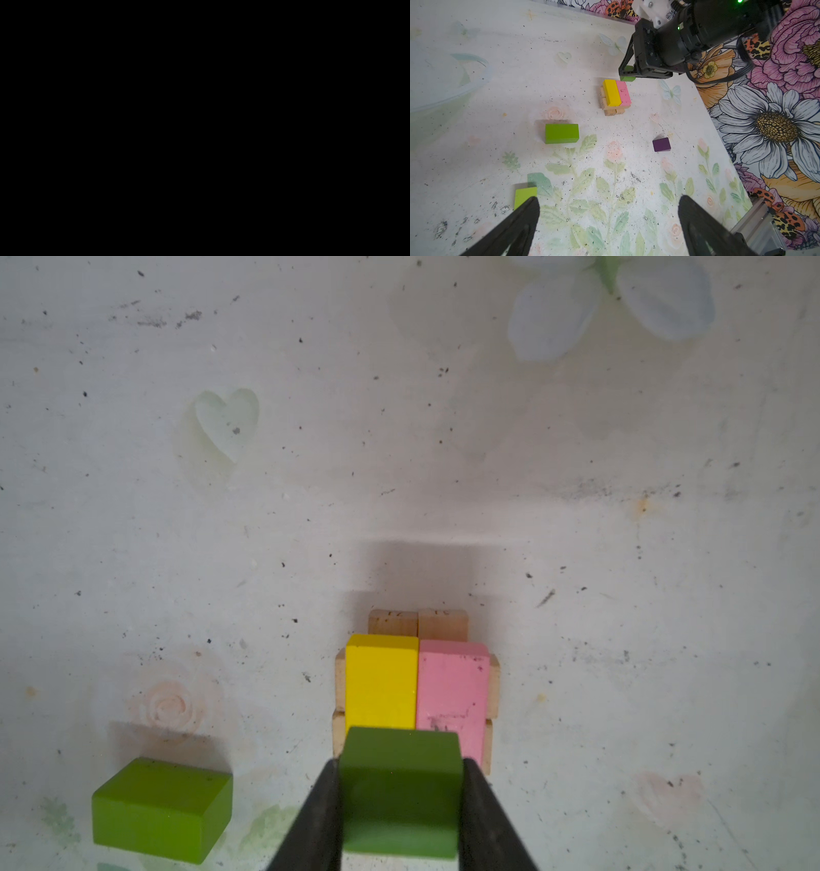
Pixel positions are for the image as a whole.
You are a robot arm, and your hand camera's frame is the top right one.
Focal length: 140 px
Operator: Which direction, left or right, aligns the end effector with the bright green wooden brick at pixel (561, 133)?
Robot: Looks like left.
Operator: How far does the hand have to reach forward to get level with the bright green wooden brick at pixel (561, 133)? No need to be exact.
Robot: 7 inches forward.
